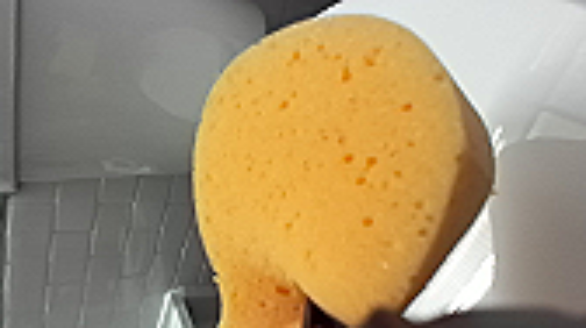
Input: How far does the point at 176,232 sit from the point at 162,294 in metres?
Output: 0.239
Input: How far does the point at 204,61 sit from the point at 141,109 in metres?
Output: 0.129
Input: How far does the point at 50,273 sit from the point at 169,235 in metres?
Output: 0.277
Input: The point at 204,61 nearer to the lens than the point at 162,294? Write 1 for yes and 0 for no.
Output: 1
